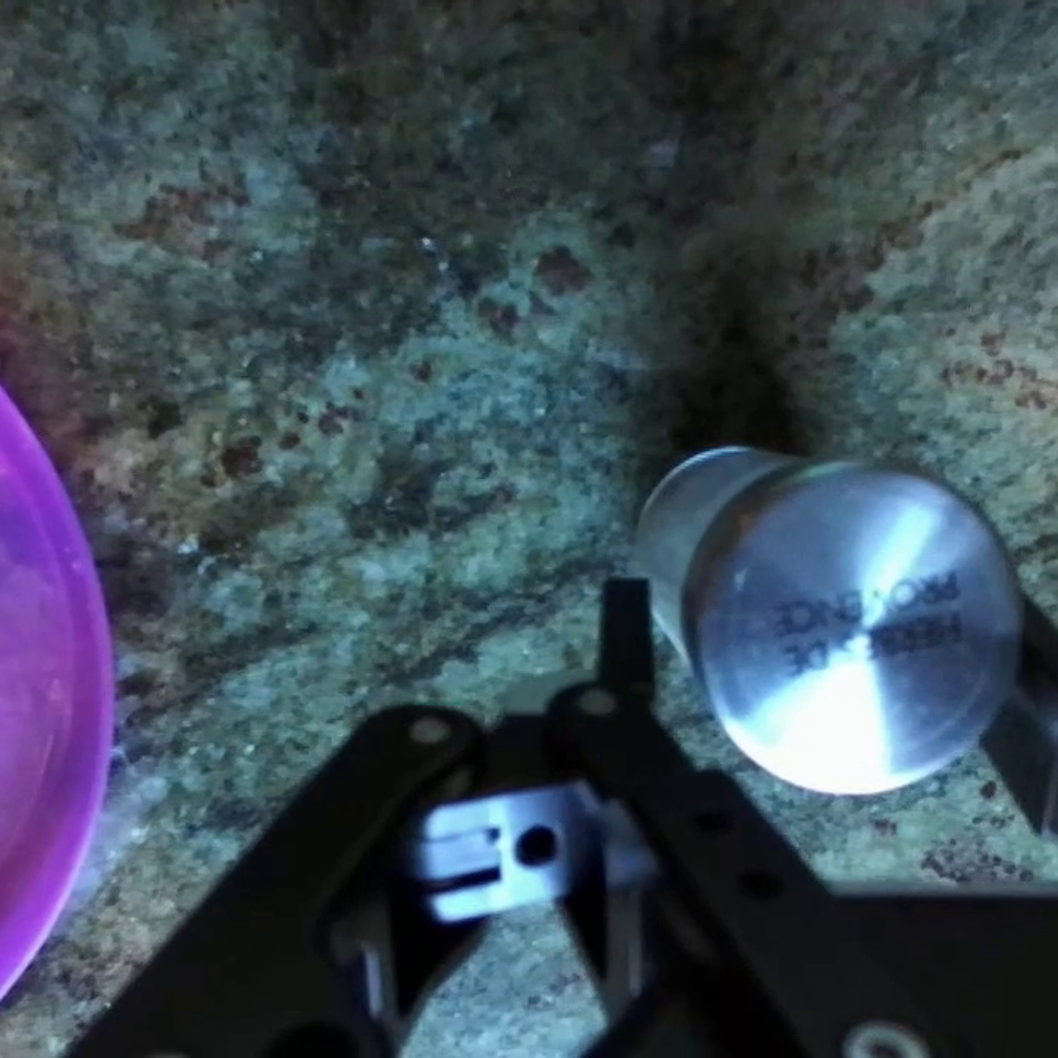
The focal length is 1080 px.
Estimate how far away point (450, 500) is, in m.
0.222
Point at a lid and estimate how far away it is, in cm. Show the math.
Location: (851, 634)
Edges: (781, 473), (930, 771)
Size in the image = √((930 − 781)² + (771 − 473)²) = 333 px
Actual size ≈ 4.5 cm
Distance from the camera = focal length × actual size / size in the image = 1080 × 4.5 / 333 = 14.6 cm
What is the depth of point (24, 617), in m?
0.214
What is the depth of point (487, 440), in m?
0.222
